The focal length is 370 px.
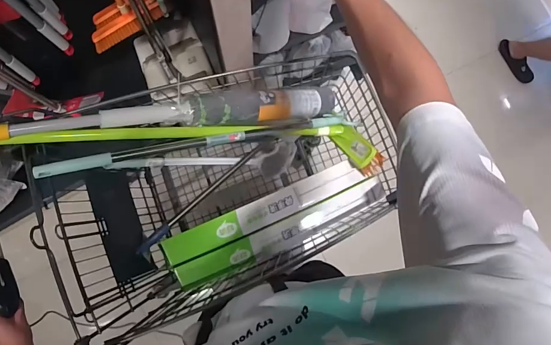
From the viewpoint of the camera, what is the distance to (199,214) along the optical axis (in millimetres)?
1063

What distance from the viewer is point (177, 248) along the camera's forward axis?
0.841 m

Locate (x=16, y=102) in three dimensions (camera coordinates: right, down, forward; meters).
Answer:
(-0.804, -0.211, 0.926)

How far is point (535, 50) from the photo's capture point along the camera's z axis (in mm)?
1489

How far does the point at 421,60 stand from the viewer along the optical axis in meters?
0.350

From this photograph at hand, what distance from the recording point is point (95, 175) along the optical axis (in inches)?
30.75

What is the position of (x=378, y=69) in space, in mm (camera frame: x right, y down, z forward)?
(113, -111, 382)

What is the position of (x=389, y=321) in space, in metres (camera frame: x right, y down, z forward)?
(0.094, 0.123, 0.276)

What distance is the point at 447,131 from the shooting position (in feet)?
0.970

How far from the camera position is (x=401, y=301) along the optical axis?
26.6 centimetres

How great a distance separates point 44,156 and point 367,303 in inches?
26.00

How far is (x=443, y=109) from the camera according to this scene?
0.311m

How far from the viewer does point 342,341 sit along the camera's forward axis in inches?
11.97
